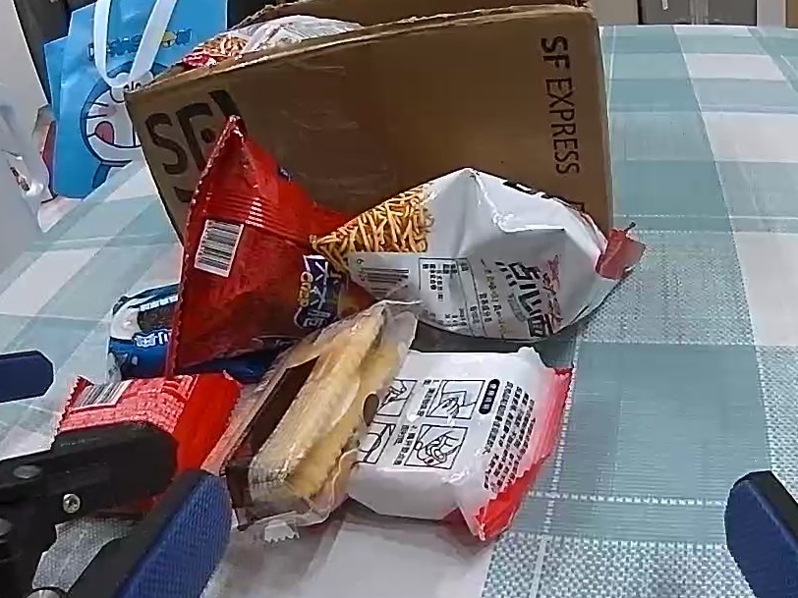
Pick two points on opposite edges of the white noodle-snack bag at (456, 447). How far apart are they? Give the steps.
True size ~ 5.3 cm
Opposite edges: (435, 520), (484, 352)
Apparent size = sqrt((484 - 435)**2 + (520 - 352)**2) = 175 px
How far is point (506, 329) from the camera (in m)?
0.204
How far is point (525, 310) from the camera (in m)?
0.198
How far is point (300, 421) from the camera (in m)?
0.158
